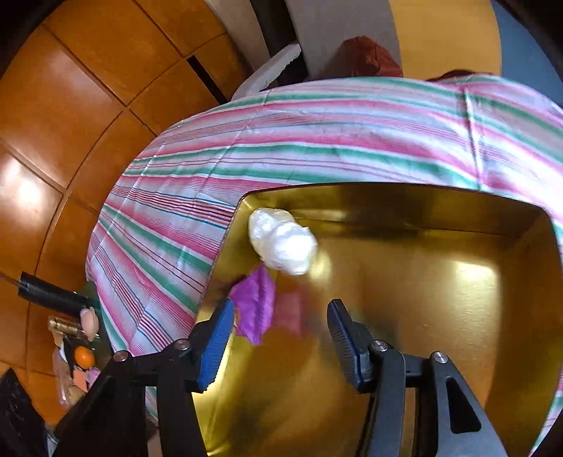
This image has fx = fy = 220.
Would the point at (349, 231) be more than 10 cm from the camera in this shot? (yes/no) yes
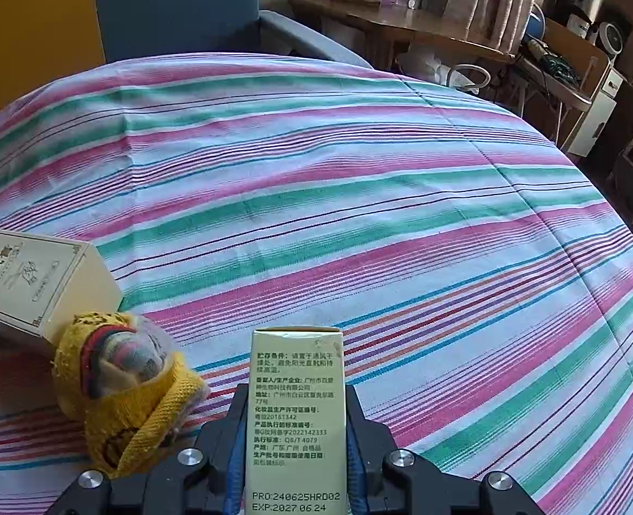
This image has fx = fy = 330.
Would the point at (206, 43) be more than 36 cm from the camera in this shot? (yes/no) yes
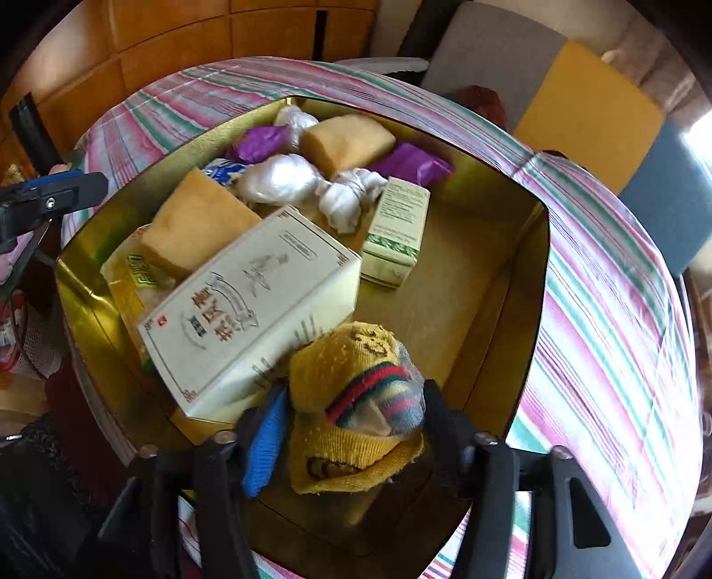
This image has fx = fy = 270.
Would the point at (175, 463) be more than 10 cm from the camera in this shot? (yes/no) no
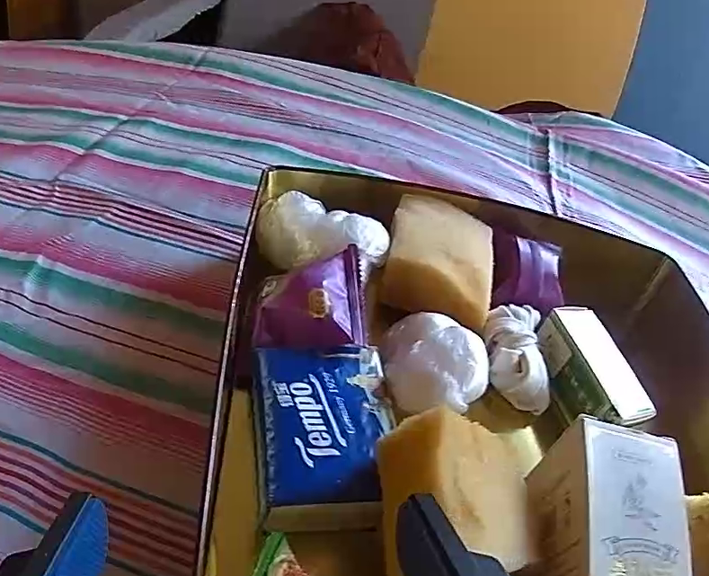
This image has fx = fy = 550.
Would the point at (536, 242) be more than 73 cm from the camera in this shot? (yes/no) no
